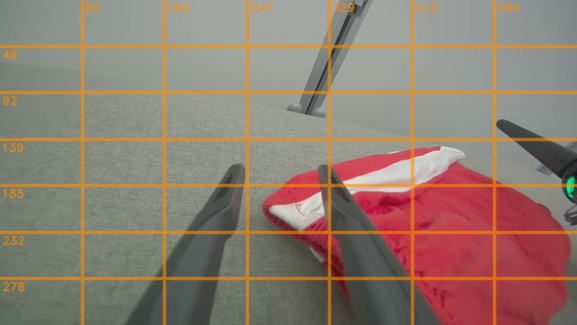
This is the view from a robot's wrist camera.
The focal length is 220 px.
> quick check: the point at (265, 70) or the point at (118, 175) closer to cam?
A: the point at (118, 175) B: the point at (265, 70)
A
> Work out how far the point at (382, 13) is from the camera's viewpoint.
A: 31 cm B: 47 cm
B
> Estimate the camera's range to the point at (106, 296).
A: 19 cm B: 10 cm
B
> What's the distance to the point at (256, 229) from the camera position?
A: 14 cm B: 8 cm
A
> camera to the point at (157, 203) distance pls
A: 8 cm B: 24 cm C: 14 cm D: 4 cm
C
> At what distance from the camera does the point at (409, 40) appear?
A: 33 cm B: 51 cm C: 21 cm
B
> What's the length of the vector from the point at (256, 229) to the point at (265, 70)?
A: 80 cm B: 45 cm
B
